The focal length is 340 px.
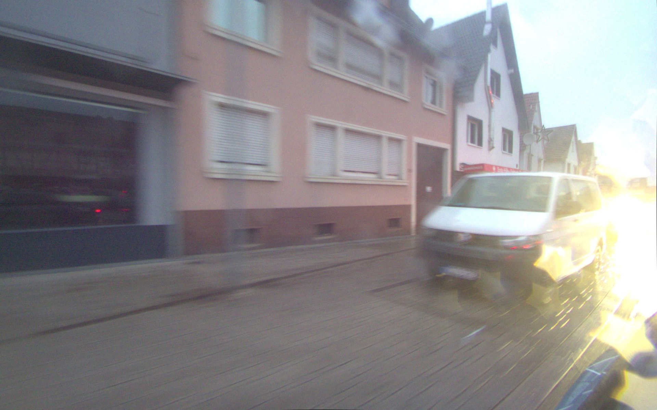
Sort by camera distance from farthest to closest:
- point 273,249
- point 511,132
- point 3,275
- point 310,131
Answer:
point 511,132, point 310,131, point 273,249, point 3,275

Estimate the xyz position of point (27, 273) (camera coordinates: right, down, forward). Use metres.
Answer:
(-4.48, 1.06, 5.13)

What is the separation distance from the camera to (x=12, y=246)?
522 centimetres

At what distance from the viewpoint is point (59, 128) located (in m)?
9.46

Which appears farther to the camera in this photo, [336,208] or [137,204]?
[336,208]

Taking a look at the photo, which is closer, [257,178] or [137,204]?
[137,204]

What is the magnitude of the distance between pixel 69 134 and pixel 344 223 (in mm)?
8234

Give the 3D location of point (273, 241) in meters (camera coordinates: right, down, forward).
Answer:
(-1.26, 0.97, 8.52)

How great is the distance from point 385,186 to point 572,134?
41.2m

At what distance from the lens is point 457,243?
497 cm

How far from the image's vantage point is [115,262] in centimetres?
608

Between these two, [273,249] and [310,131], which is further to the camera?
[310,131]

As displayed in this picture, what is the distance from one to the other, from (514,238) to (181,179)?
19.8ft

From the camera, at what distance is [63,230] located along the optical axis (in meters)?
5.63

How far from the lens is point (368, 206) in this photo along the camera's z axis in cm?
1103

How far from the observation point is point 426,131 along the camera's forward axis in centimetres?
1334

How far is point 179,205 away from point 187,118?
173cm

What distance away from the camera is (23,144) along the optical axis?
8.97m

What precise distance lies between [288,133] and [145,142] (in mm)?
3416

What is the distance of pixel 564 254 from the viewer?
16.2 feet

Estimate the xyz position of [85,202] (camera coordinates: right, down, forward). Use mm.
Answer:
(-4128, 25, 5884)

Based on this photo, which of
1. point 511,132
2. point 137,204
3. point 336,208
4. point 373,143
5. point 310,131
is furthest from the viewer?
point 511,132

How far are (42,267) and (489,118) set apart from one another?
18134 millimetres
